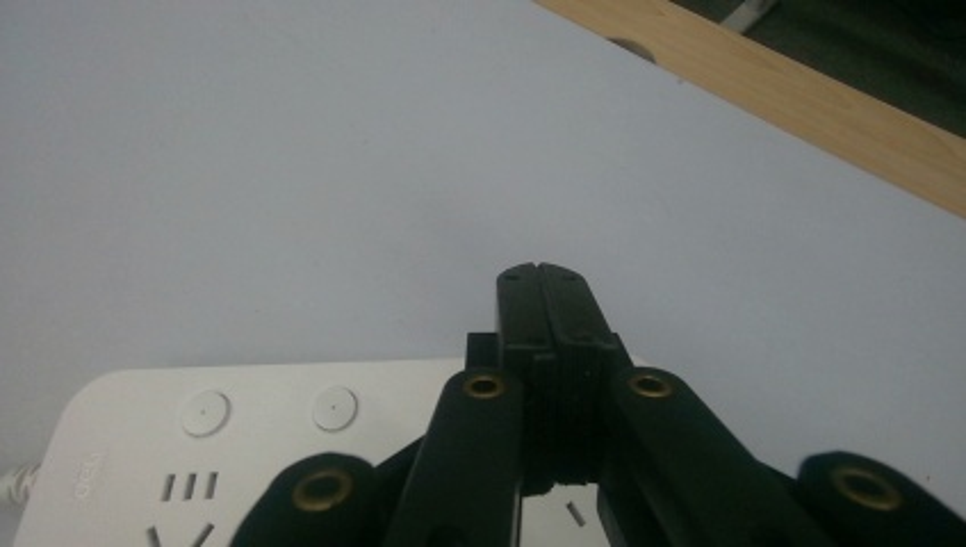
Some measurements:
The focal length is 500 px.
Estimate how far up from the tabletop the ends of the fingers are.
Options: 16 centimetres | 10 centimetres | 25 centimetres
10 centimetres
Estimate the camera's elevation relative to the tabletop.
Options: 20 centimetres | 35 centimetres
20 centimetres
